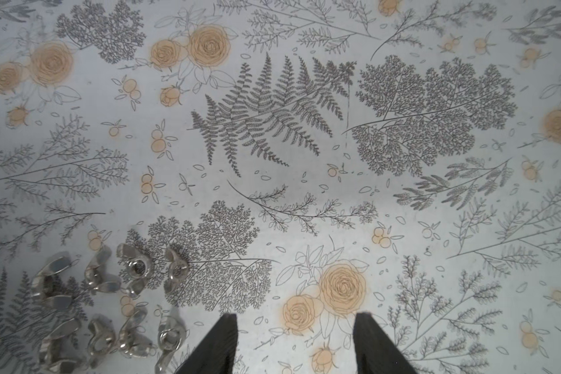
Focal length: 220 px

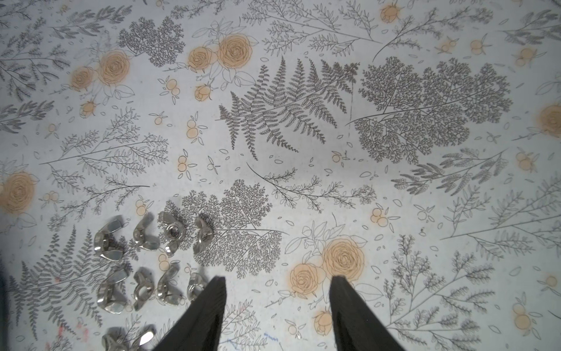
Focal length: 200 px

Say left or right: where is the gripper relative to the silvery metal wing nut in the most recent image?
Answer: right
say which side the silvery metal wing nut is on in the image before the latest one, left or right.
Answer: left
